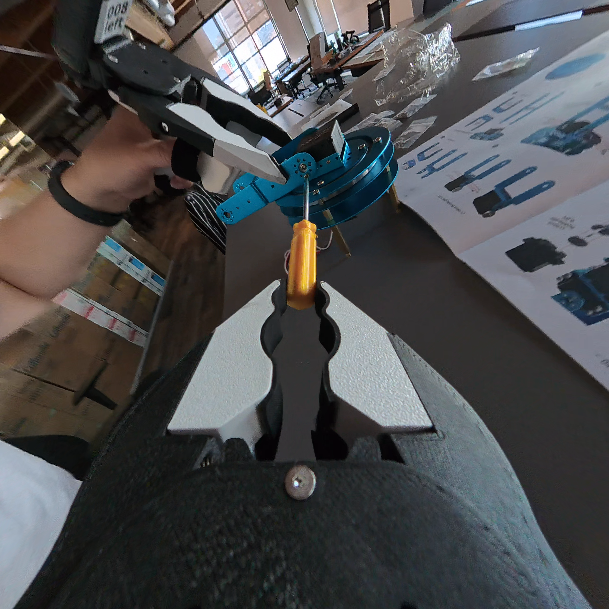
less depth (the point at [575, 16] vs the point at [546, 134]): the point at [546, 134]
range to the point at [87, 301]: 253.8 centimetres
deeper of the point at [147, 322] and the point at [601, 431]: the point at [147, 322]
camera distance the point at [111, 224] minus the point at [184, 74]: 8.1 centimetres
